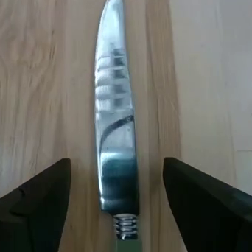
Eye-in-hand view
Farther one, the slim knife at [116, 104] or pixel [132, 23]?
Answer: The more distant is pixel [132, 23].
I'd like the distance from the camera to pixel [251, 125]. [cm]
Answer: I'd say 13.6 centimeters.
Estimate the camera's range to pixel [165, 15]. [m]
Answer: About 0.140 meters.
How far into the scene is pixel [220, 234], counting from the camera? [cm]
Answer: Approximately 6.9 centimeters.
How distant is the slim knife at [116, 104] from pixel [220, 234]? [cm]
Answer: It comes to 6.8 centimeters.
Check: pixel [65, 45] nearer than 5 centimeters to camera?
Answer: No
